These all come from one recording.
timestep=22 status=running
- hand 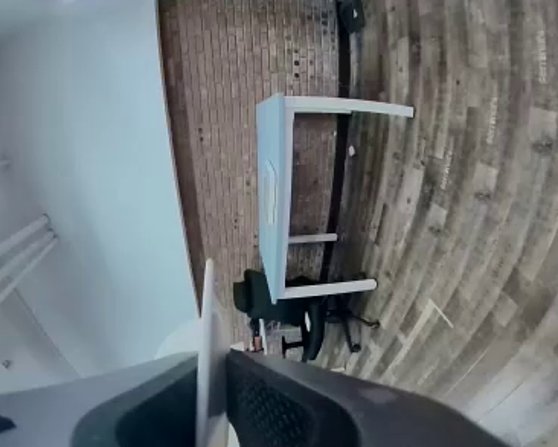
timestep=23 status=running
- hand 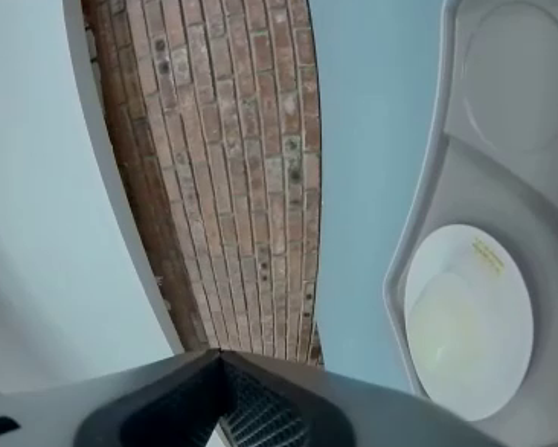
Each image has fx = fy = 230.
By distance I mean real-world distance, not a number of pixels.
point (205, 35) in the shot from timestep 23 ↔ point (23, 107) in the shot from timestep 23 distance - 0.68 meters
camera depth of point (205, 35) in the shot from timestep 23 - 0.58 meters
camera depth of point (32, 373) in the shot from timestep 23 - 1.14 meters
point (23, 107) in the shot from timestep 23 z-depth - 0.45 meters
